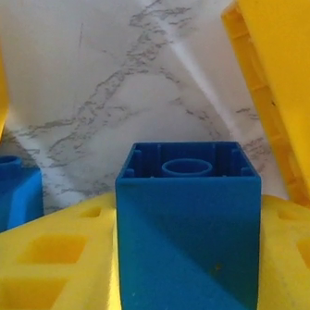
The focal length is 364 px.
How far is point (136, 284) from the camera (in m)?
0.079
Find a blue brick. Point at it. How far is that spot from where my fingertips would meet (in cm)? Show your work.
Where the fingertips would meet: pixel (189, 214), depth: about 9.5 cm
Blue brick: pixel (185, 261), depth: about 7.9 cm
Ahead = object depth - fingertip depth = 7.9 - 9.5 = -1.6 cm
Right of the fingertips: about -0.1 cm
Down from the fingertips: about 0.5 cm
Straight-line distance = sqrt(ahead^2 + right^2 + down^2) = sqrt((-1.6)^2 + (-0.1)^2 + 0.5^2) = 1.7 cm
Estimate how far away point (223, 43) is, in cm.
10.6
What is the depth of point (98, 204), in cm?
8.4
